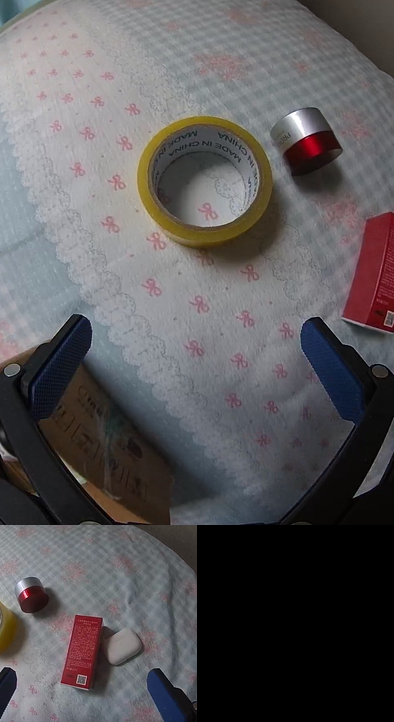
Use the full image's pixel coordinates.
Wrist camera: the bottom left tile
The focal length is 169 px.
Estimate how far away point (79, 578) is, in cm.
31.6
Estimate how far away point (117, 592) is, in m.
0.296
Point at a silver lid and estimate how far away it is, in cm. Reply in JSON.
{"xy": [28, 585], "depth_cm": 27.4}
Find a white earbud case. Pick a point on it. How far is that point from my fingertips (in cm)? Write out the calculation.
Where the fingertips would meet: at (82, 670), depth ≈ 12.9 cm
White earbud case: at (122, 646), depth ≈ 24.9 cm
Forward = object depth − fingertip depth = 24.9 − 12.9 = 12.0 cm
Right of the fingertips ≈ 6.1 cm
Down from the fingertips ≈ -0.3 cm
Distance = √(forward² + right² + down²) = √(12.0² + 6.1² + (-0.3)²) = 13.5 cm
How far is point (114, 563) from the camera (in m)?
0.317
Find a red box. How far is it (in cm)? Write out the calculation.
Pixel: (84, 651)
Edge pixels: (75, 687), (91, 616)
Span in the image = √((91 − 75)² + (687 − 616)²) = 73 px
Actual span ≈ 10.4 cm
Depth = focal length × actual span ÷ span in the image = 169 × 10.4 ÷ 73 = 24.1 cm
